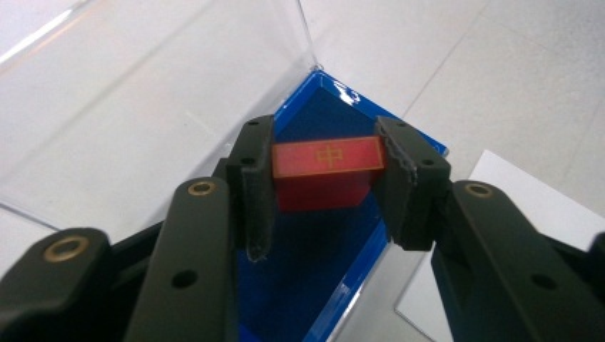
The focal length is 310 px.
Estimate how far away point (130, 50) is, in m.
0.193
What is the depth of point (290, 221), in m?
0.143
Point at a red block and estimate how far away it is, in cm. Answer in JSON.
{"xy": [326, 170], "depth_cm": 9.8}
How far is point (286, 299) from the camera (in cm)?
13.1
